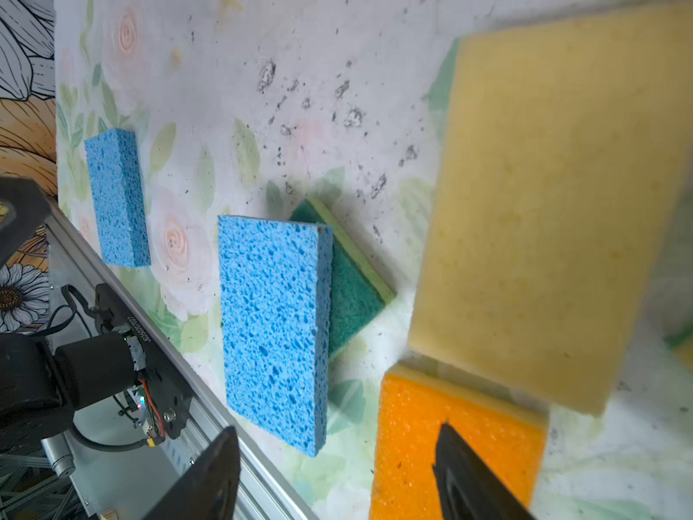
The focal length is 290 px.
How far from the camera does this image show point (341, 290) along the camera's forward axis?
0.490 ft

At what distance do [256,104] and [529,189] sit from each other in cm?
16.5

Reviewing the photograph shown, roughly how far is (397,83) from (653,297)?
0.425 feet

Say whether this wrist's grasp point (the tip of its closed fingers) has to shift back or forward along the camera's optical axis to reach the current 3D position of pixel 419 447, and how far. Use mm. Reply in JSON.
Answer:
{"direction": "forward", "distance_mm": 45}

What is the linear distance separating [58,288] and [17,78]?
0.280 metres

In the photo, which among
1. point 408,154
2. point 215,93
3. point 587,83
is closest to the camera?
point 587,83

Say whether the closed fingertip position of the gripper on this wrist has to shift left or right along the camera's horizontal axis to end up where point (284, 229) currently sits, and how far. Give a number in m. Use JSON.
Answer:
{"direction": "left", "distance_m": 0.027}

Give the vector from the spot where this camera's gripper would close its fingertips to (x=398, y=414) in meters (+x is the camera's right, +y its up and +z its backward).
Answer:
(0.029, -0.015, -0.048)

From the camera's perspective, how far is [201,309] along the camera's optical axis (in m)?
0.252

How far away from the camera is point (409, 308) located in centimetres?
15.3

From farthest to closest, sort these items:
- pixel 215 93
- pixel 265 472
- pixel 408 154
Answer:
pixel 265 472 > pixel 215 93 > pixel 408 154

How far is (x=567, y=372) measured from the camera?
104mm

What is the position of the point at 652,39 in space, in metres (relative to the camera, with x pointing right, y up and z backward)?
(0.085, 0.057, -0.088)

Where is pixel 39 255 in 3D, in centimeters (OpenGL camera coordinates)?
(-50.7, 0.8, -46.4)

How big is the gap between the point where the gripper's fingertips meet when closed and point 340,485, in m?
0.132

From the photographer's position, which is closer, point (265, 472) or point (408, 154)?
point (408, 154)

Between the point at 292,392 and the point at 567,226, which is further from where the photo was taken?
the point at 292,392

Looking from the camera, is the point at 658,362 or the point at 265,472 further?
the point at 265,472

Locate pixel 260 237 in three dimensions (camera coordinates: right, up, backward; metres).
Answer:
(-0.047, 0.011, -0.156)

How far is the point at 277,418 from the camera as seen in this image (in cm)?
16.6

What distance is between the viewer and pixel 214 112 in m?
0.213

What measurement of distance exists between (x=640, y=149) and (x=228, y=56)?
0.724 ft

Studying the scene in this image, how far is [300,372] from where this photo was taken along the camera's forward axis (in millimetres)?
152

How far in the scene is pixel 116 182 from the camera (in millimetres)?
274

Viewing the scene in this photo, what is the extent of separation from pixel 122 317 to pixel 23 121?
30.6 centimetres

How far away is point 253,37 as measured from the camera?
0.186 metres

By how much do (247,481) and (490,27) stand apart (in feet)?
1.083
